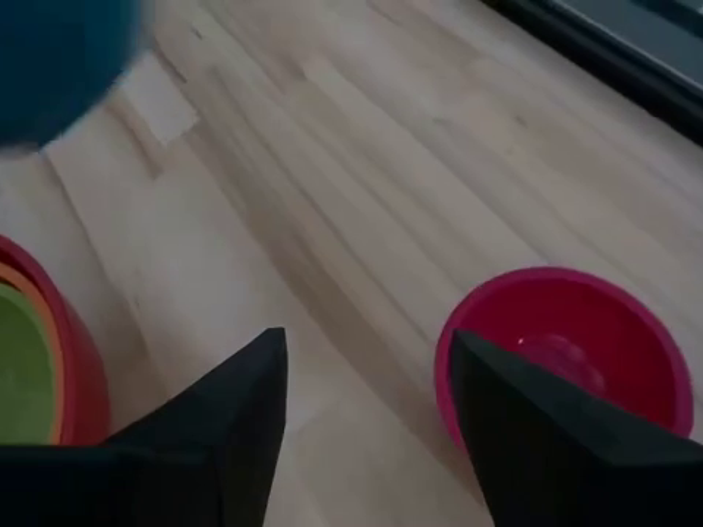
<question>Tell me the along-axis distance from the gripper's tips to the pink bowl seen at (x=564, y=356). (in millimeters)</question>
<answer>128</answer>
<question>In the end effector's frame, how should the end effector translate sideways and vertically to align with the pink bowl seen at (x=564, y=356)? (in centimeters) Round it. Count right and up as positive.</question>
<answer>[+12, -8]</answer>
